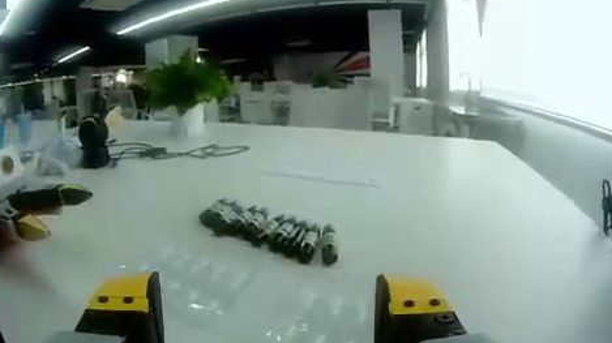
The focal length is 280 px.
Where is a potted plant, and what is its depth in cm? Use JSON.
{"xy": [187, 84], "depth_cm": 96.0}
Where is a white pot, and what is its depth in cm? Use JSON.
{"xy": [187, 124], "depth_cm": 104.0}
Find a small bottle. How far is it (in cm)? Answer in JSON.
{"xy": [329, 234], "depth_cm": 32.8}
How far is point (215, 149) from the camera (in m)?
0.856
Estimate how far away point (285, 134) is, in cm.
105.4
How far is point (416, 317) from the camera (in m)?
0.069
